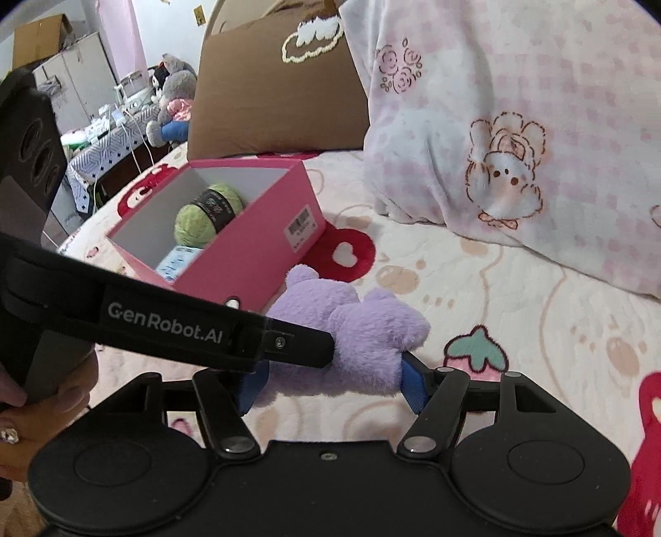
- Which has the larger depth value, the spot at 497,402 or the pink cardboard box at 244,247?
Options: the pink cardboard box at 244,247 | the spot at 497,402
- the pink cardboard box at 244,247
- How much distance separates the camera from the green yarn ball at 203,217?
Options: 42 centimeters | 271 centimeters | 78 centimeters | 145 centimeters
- 42 centimeters
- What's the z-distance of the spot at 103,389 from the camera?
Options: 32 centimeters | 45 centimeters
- 32 centimeters
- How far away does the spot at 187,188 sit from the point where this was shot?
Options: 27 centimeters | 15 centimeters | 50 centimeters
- 50 centimeters
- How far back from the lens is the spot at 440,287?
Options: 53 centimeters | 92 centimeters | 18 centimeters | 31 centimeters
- 31 centimeters
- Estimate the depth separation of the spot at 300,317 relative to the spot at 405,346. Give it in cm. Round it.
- 2 centimeters
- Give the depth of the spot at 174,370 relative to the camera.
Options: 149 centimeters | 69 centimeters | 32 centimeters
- 32 centimeters
